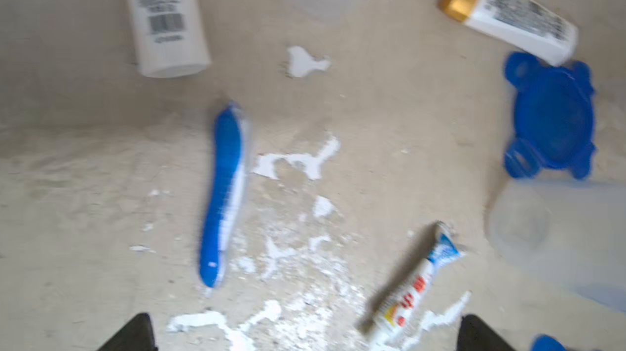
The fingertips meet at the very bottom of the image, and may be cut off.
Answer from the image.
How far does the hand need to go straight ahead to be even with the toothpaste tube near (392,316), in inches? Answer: 3.8 in from the fingertips.
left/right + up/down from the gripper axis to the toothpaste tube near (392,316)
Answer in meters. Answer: Move the gripper 0.061 m right and 0.116 m down.
